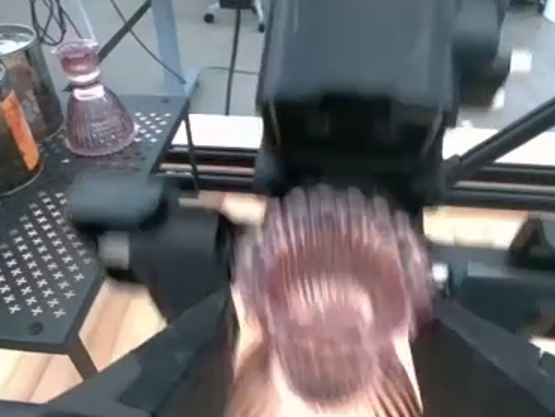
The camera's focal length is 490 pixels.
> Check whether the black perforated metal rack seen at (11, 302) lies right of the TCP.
no
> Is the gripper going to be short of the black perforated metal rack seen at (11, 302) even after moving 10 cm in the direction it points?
yes
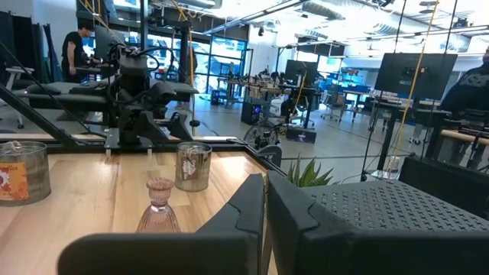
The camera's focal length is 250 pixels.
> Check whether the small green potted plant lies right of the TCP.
yes
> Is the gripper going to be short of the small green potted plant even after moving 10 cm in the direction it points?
yes
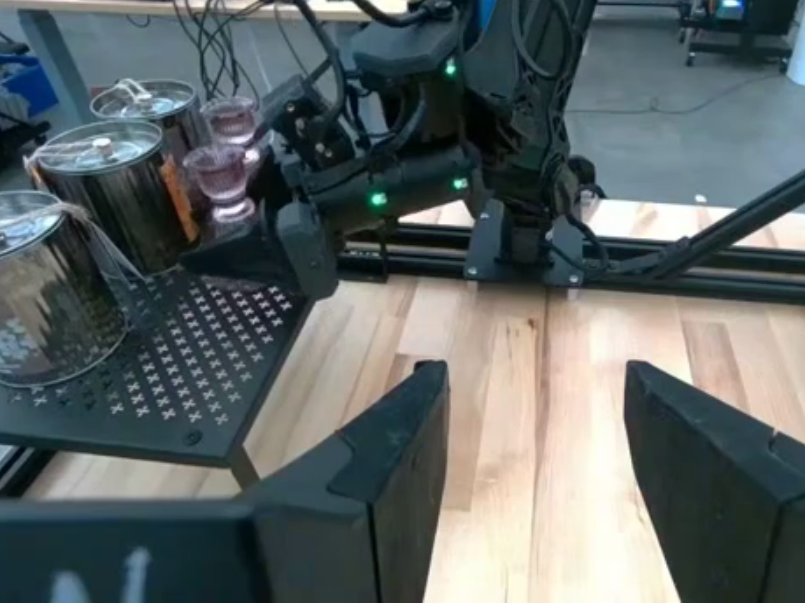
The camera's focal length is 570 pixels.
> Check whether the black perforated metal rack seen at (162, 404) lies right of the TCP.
no
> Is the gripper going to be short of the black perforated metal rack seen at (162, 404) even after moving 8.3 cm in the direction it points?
yes
